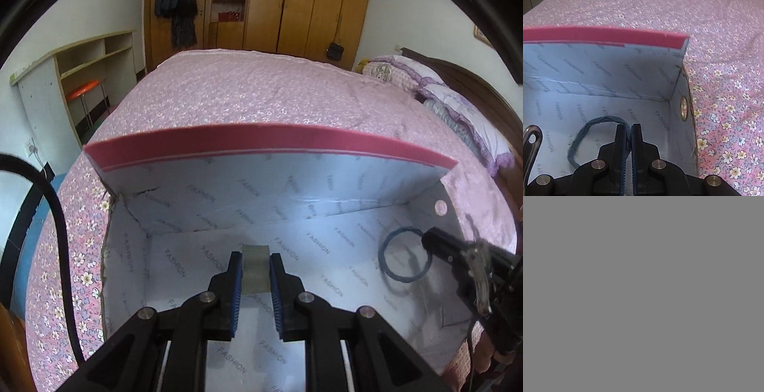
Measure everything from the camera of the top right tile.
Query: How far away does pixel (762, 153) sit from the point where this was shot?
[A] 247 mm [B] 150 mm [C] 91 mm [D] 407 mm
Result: B
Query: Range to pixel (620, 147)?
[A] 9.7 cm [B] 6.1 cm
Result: A
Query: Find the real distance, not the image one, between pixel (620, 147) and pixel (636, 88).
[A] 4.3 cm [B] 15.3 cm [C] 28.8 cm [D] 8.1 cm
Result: D
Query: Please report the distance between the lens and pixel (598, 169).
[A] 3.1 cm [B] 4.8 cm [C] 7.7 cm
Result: C
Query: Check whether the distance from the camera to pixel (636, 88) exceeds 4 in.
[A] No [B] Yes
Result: B
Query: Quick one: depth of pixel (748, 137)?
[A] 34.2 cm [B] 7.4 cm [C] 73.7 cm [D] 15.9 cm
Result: D
